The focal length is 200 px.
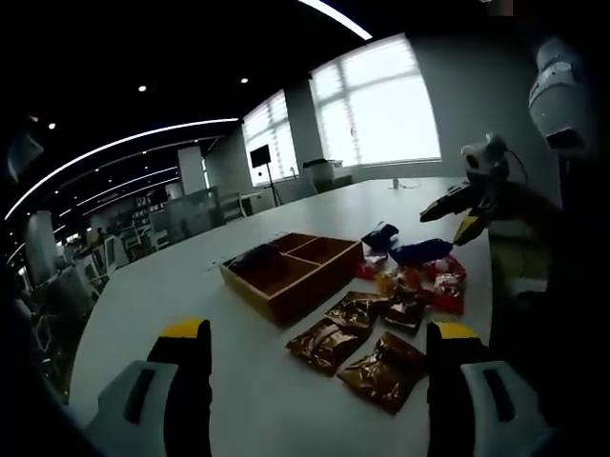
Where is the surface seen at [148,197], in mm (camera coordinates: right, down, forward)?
(-4756, -964, 4123)

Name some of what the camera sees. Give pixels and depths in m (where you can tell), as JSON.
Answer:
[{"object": "brown-looking foil packets", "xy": [383, 372], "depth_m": 0.136}, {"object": "bright windows", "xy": [376, 106]}]

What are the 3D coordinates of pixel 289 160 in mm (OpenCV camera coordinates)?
(-495, -1329, 3550)

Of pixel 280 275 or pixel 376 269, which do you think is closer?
pixel 376 269

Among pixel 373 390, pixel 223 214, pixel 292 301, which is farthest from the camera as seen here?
pixel 223 214

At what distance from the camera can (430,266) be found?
27.3 centimetres

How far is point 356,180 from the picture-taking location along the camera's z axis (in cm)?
275.5

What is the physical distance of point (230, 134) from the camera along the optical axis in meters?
4.561

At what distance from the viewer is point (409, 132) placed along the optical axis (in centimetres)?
201.5

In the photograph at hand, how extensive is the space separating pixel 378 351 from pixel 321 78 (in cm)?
339.6

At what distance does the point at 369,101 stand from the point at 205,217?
2.387 metres

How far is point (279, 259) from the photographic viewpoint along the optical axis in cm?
35.3

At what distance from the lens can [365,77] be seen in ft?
6.666

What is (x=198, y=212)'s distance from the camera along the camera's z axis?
1200 mm

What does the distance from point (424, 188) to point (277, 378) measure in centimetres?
125.7

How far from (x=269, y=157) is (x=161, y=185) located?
4.125 meters

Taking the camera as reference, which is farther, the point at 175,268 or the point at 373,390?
the point at 175,268

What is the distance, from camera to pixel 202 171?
482.5 cm
